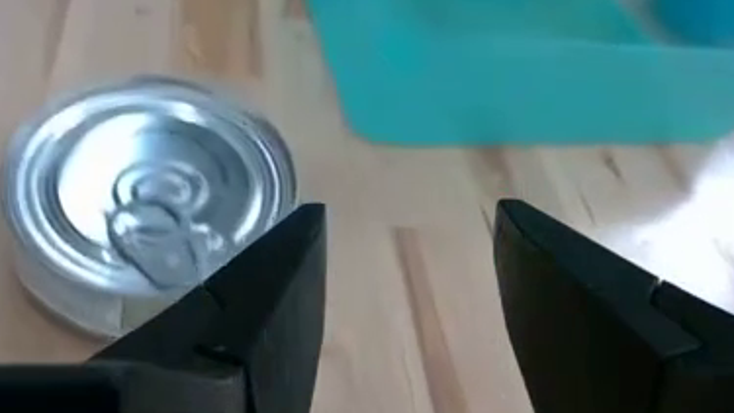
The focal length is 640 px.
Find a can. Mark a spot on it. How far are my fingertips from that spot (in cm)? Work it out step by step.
Where the fingertips would meet: pixel (425, 236), depth: about 10.9 cm
Can: pixel (147, 171), depth: about 19.4 cm
Ahead = object depth - fingertip depth = 19.4 - 10.9 = 8.5 cm
Right of the fingertips: about -7.6 cm
Down from the fingertips: about -0.5 cm
Distance = sqrt(ahead^2 + right^2 + down^2) = sqrt(8.5^2 + (-7.6)^2 + (-0.5)^2) = 11.4 cm
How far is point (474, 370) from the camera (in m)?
0.215
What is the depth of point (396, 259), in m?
0.239
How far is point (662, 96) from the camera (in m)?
0.301
